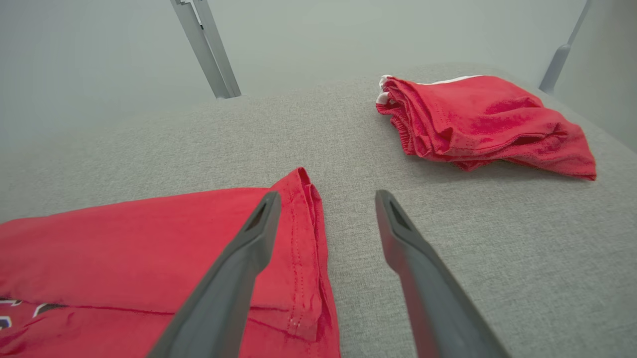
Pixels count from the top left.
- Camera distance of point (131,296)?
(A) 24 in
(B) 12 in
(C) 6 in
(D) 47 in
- C
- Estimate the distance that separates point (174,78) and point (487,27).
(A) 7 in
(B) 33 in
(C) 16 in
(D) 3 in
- B
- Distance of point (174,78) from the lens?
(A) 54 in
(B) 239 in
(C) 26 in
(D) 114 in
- C
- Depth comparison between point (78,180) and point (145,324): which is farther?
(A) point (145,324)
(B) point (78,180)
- B
